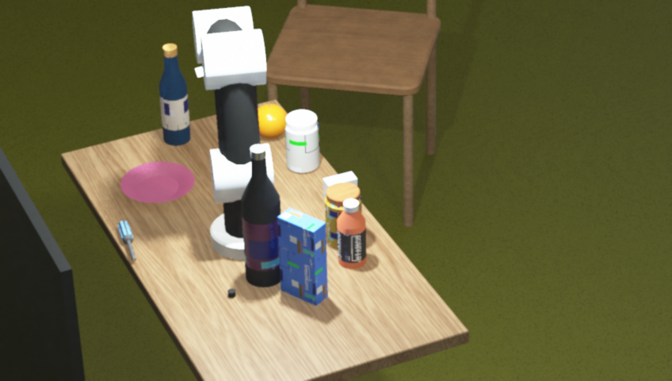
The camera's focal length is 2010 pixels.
| Euclidean the bottle at column 351, row 236–the surface at column 564, row 377 | 1.3 m |
| the screwdriver at column 127, row 237 / the plate at column 157, row 182 distance | 0.2 m |
| more distant: the bottle at column 351, row 236 or the surface at column 564, row 377 | the surface at column 564, row 377 |
| the plate at column 157, row 182 distance from viewpoint | 4.3 m |
| camera range to the screwdriver at column 127, row 237 | 4.1 m |
